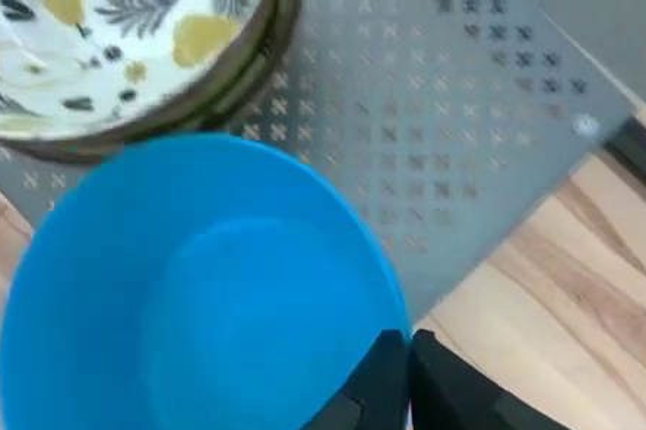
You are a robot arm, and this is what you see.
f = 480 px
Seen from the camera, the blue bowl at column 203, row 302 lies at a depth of 6.3in.
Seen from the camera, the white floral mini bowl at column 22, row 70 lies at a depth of 5.7in.
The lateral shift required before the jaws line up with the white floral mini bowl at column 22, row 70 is 4.5in to the left.
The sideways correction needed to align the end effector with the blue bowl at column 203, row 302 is 2.5in to the left.
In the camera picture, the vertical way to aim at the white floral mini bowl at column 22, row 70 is up.
